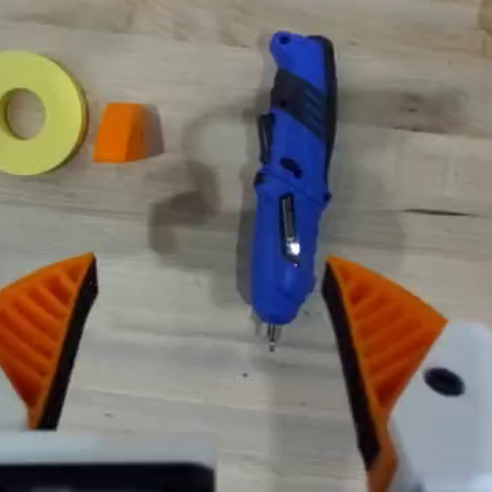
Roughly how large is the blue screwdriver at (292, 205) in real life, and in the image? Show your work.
Physical span: about 20.1 cm
Edges: (287, 322), (301, 35)
Apparent span = sqrt((301 - 287)^2 + (322 - 35)^2) = 287 px
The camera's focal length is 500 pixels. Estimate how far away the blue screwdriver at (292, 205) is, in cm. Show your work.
Distance from the camera = focal length * physical span / apparent span = 500 * 20.1 / 287 = 35.0 cm
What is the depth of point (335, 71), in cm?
34.6
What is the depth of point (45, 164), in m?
0.372
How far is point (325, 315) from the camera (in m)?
0.404
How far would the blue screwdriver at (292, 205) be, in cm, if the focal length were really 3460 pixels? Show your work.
Distance from the camera = focal length * physical span / apparent span = 3460 * 20.1 / 287 = 242.3 cm
